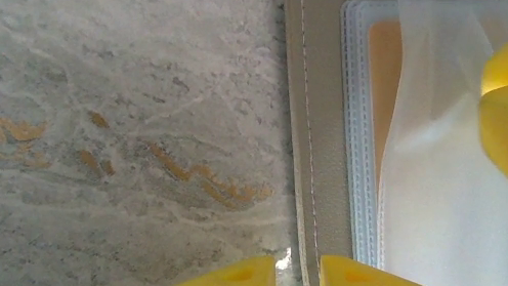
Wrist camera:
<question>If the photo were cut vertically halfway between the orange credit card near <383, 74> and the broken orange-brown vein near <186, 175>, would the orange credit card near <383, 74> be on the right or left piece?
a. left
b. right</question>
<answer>b</answer>
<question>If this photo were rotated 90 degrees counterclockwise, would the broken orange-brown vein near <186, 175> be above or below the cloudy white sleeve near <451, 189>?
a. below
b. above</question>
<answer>a</answer>
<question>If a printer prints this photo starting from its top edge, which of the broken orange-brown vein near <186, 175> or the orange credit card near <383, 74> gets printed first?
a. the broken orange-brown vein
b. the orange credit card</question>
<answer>b</answer>
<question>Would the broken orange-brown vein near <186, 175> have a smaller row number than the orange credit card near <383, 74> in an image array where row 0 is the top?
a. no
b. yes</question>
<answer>a</answer>
